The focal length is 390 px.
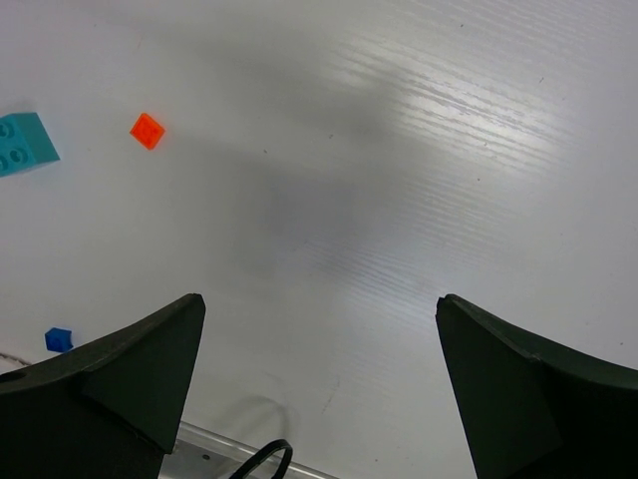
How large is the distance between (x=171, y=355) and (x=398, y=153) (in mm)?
167

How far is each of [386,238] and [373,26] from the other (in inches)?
4.72

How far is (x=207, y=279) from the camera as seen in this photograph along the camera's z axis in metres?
0.274

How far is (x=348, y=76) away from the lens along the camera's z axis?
21.8 cm

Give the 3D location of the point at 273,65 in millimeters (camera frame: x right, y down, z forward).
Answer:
(-30, -101, 221)

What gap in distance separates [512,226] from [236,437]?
0.879ft

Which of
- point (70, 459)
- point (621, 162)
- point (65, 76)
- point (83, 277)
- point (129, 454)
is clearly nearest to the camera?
point (70, 459)

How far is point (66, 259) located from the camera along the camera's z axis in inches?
11.17

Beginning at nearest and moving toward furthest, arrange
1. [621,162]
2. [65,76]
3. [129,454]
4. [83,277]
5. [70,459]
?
[70,459]
[129,454]
[621,162]
[65,76]
[83,277]

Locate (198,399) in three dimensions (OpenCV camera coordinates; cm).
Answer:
(-10.2, 12.5, 31.4)

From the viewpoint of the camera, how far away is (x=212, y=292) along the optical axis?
27.8 centimetres

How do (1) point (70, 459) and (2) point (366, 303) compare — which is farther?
(2) point (366, 303)

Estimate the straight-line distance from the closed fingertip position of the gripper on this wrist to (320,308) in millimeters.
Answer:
124

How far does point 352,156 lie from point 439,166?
0.167ft

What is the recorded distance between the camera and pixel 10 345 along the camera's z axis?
1.047ft

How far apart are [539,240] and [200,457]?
0.301 m

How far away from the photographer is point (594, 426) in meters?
0.064

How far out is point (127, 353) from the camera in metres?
0.091

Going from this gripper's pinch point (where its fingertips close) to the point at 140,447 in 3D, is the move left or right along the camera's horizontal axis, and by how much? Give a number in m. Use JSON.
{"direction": "left", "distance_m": 0.044}

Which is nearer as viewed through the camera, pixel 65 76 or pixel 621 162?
pixel 621 162

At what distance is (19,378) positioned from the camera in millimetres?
73

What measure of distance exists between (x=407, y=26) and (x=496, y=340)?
6.95 inches

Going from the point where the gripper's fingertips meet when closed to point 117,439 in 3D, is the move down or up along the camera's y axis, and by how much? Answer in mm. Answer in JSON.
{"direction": "down", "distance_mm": 22}

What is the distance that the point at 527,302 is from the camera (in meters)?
0.250

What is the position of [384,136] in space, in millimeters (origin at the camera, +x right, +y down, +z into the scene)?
(34, -63, 227)

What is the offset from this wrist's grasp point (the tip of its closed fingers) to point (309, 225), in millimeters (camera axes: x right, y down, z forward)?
(-8, -34, 102)

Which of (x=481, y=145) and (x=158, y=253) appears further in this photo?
(x=158, y=253)
